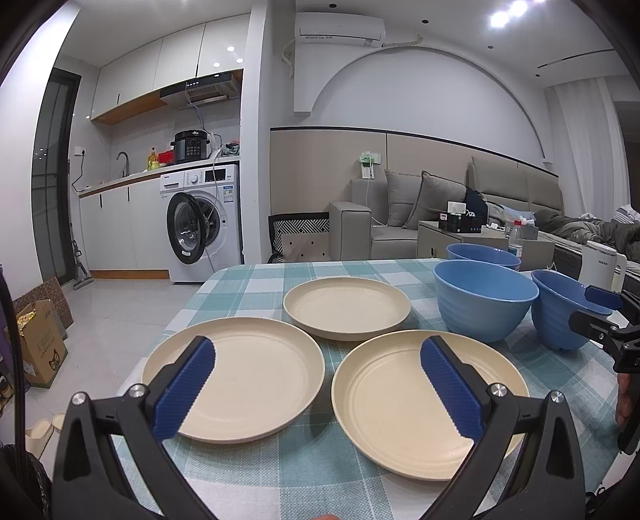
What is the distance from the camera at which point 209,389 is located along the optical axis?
0.22 meters

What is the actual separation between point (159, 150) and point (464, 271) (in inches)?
104.86

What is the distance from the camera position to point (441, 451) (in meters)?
0.13

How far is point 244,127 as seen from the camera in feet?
4.65

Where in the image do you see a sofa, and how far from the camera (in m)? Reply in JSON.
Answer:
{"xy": [403, 223], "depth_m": 1.841}

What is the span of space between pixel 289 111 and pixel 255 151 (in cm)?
76.7

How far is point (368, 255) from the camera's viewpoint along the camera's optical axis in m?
1.47

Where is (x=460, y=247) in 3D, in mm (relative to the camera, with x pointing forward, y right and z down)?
(484, 318, -42)

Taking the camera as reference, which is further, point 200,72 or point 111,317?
point 200,72

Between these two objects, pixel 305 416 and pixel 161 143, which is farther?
pixel 161 143

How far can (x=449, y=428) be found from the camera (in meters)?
0.16

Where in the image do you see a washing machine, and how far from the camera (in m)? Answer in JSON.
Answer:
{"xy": [204, 223], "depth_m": 1.345}

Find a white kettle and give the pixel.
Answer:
[598,264]

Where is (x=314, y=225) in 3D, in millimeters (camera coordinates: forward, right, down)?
(2158, -30, -361)

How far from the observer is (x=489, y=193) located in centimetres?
194.7

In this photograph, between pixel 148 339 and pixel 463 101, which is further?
pixel 463 101

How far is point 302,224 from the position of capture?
2.15 meters

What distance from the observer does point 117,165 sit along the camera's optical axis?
1875mm

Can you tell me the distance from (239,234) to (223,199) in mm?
274

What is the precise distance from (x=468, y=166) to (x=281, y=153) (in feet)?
6.07

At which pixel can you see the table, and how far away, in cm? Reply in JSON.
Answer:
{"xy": [303, 475], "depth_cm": 13.2}
